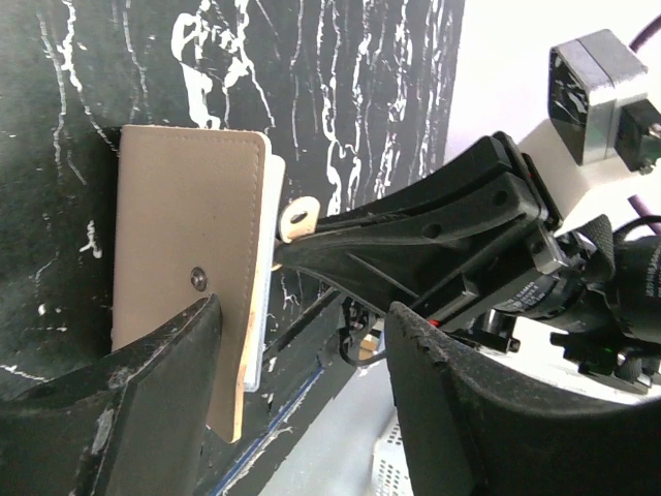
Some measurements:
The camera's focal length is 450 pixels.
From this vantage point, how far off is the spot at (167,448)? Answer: Roughly 9.1 centimetres.
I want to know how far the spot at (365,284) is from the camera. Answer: 24.8 centimetres, roughly.
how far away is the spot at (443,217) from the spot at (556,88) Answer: Approximately 7.2 centimetres.
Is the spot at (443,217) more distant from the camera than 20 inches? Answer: no
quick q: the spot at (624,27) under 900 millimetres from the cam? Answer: yes
